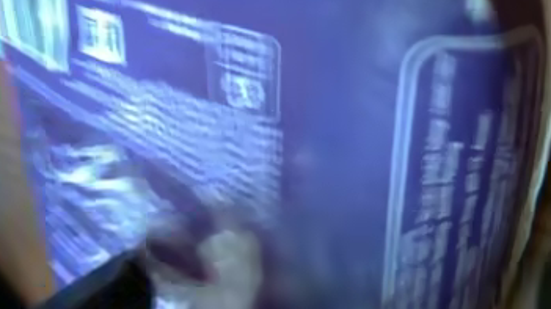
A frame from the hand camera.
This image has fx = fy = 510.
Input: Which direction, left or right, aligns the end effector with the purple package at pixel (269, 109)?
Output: left
